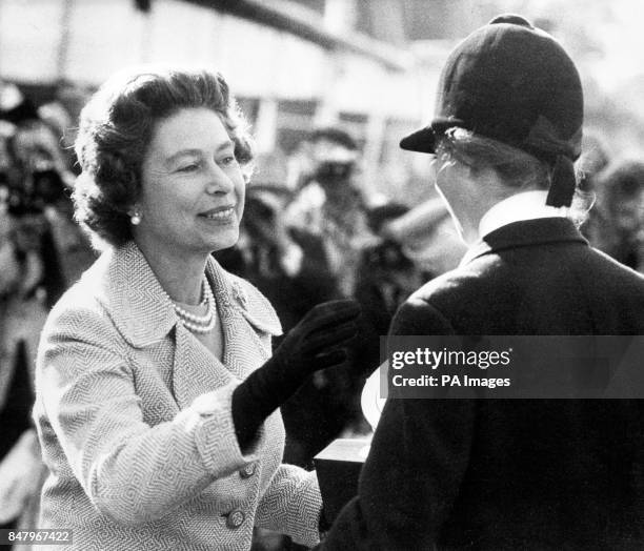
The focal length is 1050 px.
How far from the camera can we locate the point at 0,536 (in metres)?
2.88

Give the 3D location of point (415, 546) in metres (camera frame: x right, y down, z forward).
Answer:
(0.17, 0.49, 1.90)

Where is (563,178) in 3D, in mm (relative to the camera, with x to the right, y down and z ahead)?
(458, -185, 1987)

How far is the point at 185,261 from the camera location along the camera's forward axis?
261 cm

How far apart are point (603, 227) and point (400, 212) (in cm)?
115

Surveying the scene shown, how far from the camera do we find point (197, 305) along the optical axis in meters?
2.70

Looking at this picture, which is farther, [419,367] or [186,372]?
[186,372]

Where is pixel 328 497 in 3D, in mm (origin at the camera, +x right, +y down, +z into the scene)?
(16, 507, 2387)

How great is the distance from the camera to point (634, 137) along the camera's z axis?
10.7 metres

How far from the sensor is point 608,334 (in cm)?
195

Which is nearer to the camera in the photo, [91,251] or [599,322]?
[599,322]

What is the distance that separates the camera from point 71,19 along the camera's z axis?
6.52 meters

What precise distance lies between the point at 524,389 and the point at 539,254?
0.84 feet

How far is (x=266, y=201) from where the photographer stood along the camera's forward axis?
546 cm

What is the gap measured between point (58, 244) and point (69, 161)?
0.78m

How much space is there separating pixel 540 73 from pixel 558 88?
0.15 feet

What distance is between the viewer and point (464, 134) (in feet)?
6.71

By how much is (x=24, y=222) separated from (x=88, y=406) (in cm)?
309

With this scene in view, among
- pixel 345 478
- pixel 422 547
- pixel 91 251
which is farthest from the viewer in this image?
pixel 91 251

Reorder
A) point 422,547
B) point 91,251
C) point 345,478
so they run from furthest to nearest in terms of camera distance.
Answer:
point 91,251, point 345,478, point 422,547

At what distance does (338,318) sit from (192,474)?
1.39 feet

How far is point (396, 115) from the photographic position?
11.3 meters

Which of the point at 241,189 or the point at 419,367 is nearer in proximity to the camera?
the point at 419,367
